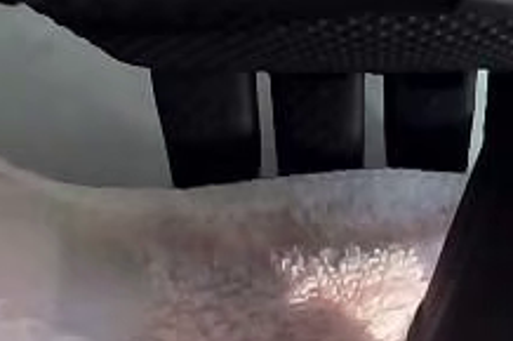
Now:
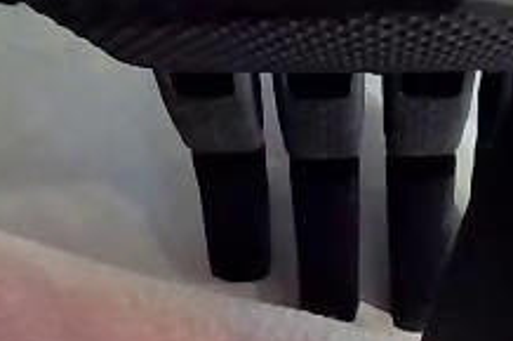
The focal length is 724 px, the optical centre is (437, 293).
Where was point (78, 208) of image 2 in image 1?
hidden
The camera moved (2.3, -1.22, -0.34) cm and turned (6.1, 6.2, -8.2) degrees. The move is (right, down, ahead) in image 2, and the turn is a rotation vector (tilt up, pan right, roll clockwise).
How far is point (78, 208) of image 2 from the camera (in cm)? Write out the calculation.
Match in image 1: hidden, so can't triangulate
Estimated depth ~ 18.9 cm
